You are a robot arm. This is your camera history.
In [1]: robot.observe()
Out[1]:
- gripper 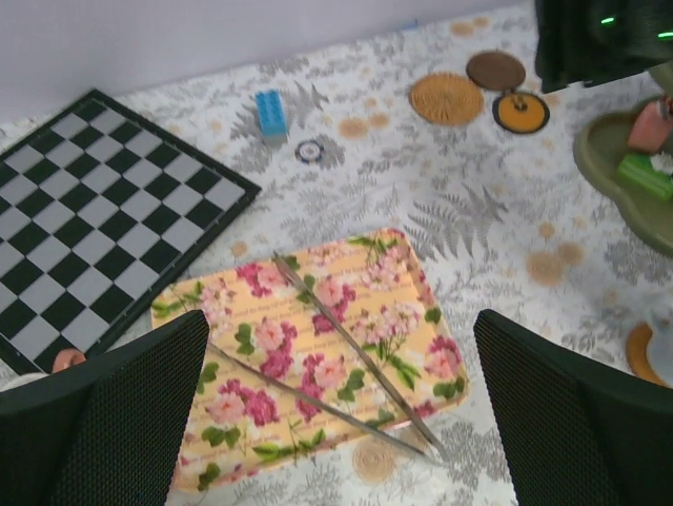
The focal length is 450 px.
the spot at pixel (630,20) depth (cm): 25.8
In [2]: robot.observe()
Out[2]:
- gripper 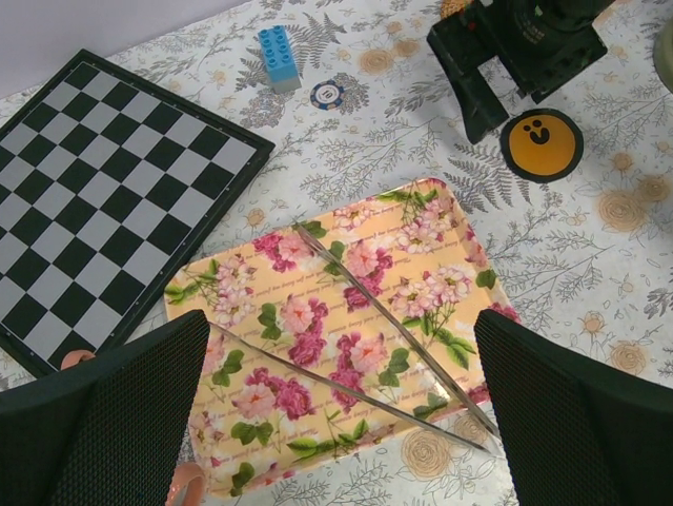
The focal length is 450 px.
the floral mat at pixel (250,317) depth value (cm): 42.8
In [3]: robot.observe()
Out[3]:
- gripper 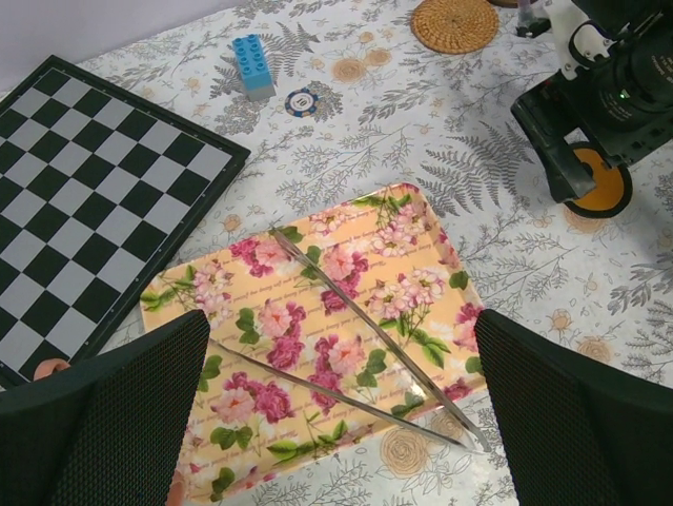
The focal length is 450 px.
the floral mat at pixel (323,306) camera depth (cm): 42.6
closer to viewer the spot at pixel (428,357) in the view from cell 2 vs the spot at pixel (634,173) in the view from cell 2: spot at pixel (428,357) in the view from cell 2
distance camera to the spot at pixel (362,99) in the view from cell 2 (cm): 51.6
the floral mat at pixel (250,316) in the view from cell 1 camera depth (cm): 49.2
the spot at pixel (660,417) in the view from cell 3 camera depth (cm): 6.0
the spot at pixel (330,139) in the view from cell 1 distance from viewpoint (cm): 62.6
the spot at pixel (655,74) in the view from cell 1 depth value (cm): 48.2
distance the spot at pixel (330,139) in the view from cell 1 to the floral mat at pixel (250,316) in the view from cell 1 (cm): 27.5
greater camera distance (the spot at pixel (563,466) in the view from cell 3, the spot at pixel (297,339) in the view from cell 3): spot at pixel (297,339) in the view from cell 3
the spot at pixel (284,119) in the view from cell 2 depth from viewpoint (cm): 52.2
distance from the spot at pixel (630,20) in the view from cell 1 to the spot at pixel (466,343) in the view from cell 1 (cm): 32.2
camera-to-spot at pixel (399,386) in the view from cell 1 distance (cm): 45.3
